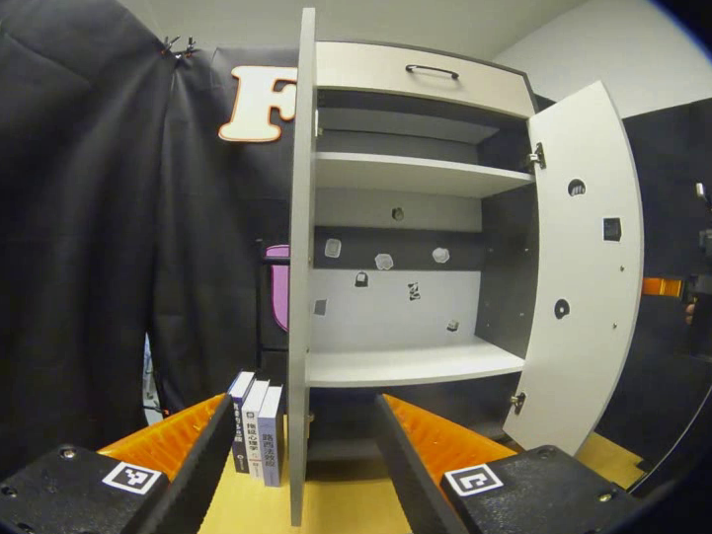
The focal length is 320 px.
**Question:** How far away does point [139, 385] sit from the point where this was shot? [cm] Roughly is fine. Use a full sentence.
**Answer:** From where the picture was taken, point [139, 385] is about 61 cm away.

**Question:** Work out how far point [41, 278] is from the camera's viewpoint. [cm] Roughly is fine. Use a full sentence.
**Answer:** The camera sees point [41, 278] at a depth of 33 cm.

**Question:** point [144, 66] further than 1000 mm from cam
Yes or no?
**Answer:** No

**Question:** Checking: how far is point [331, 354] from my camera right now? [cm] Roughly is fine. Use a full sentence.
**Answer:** The z-distance from the camera to point [331, 354] is 69 cm.

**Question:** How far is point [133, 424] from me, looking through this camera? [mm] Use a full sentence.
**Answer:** The estimated depth of point [133, 424] from the camera is 551 mm.

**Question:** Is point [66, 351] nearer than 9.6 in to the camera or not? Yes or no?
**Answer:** No

